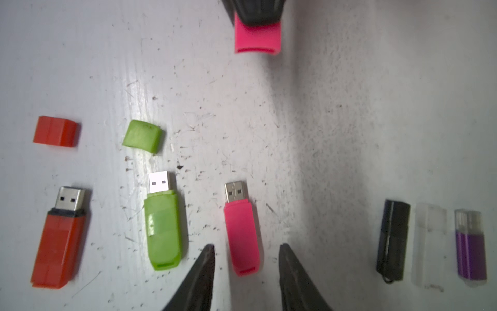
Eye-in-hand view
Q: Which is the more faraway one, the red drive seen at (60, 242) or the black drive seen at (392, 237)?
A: The black drive
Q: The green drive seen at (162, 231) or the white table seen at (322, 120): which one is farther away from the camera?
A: The white table
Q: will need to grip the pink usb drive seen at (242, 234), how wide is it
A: 1.9 centimetres
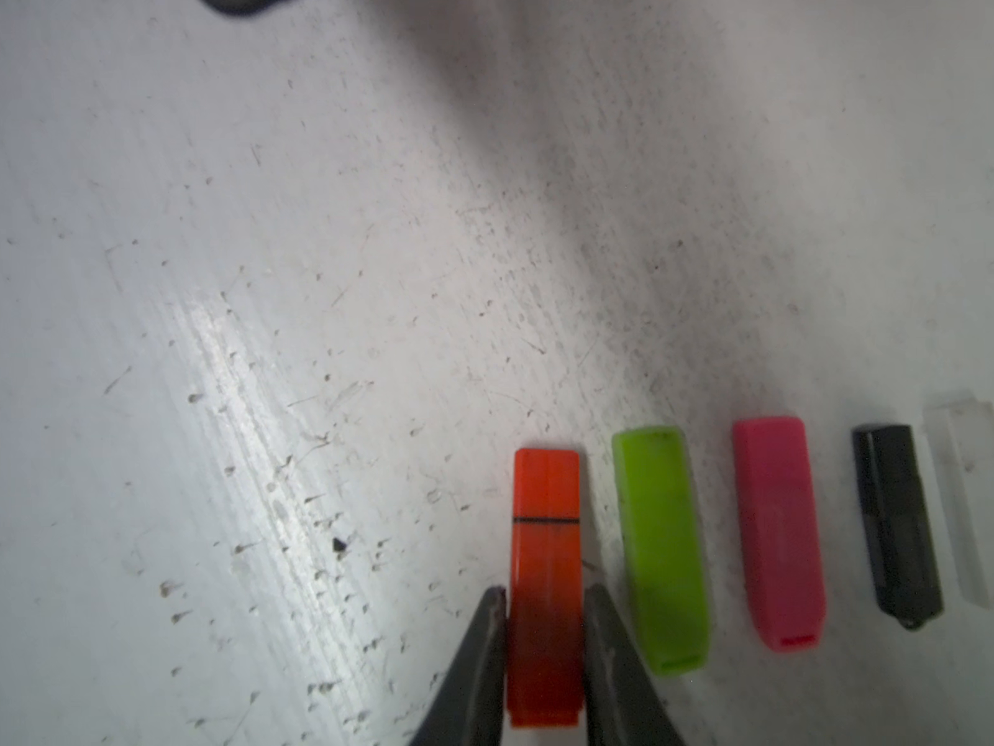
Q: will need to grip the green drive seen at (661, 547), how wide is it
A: 2.0 centimetres
